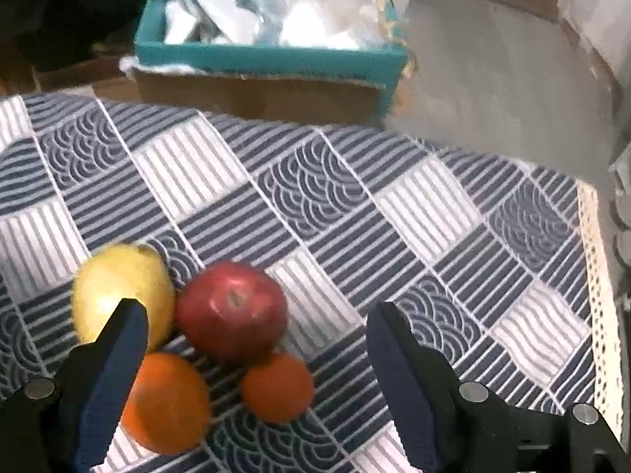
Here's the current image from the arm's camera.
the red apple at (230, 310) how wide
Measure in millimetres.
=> Around 67 millimetres across.
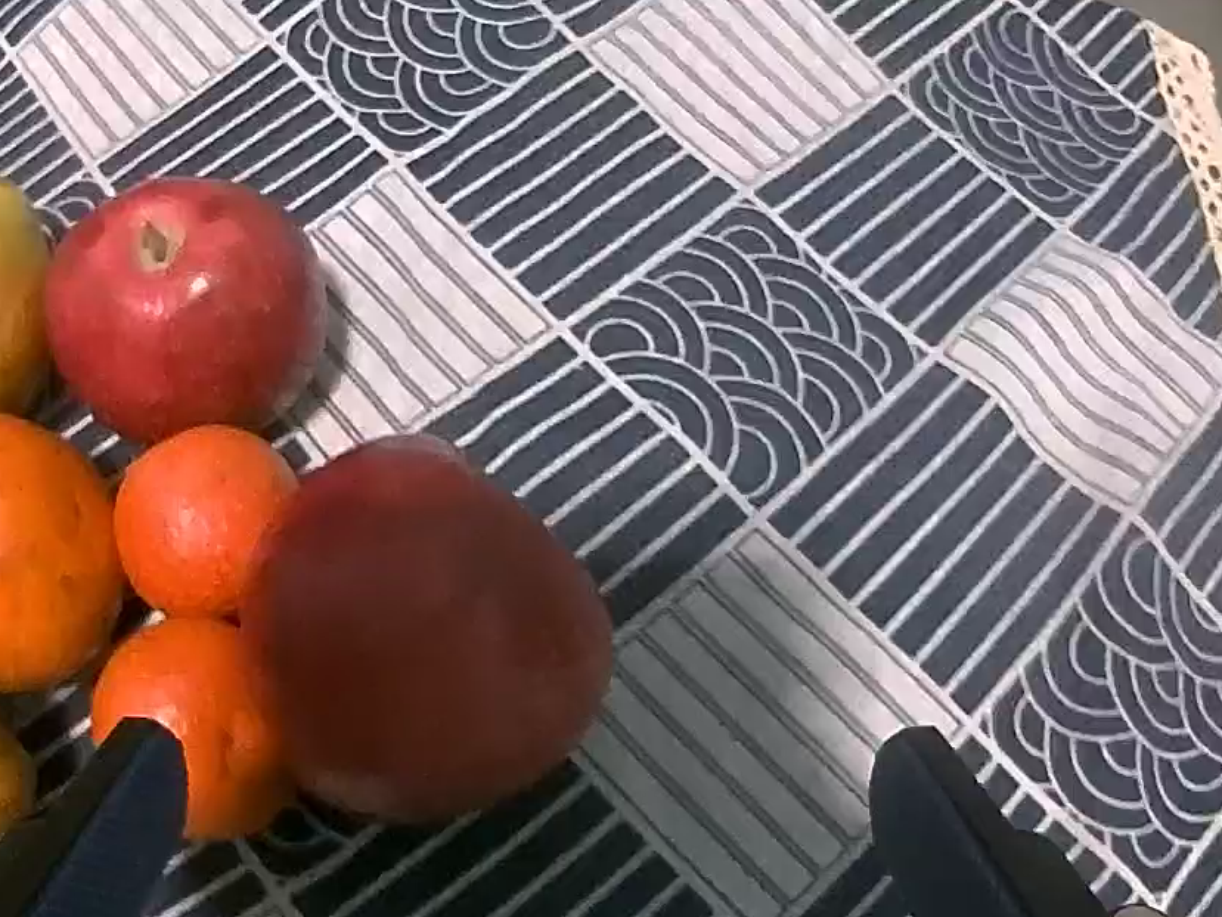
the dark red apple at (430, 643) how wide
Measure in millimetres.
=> Around 59 millimetres across.
